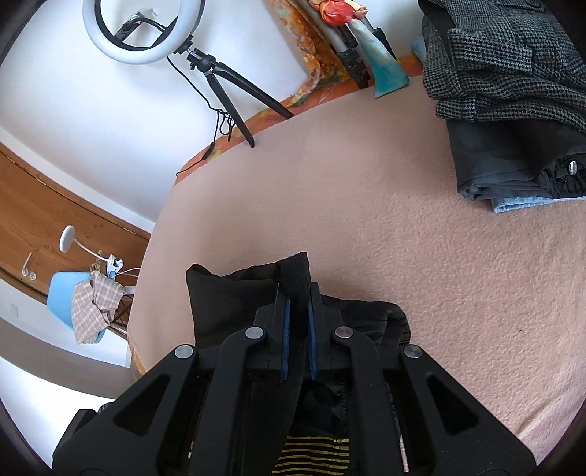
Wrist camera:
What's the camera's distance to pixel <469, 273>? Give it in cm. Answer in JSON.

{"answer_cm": 11.7}

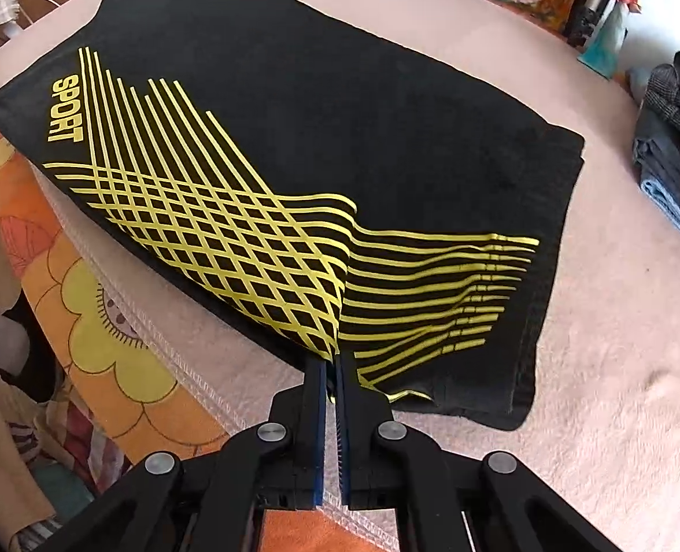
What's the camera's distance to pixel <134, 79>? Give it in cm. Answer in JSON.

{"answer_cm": 19.3}

